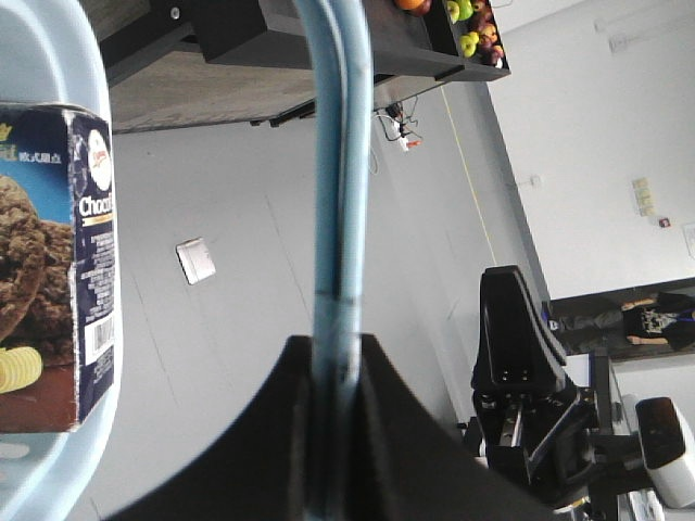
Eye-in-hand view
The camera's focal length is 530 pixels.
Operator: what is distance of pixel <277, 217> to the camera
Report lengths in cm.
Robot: Around 199.7 cm
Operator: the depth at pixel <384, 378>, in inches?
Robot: Around 3.8 in
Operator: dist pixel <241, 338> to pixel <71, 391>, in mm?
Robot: Around 1426 mm
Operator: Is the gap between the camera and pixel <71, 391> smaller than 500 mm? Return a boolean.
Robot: True
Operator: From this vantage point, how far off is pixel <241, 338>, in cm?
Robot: Around 162.0 cm
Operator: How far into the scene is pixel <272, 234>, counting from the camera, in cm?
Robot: Around 193.1 cm
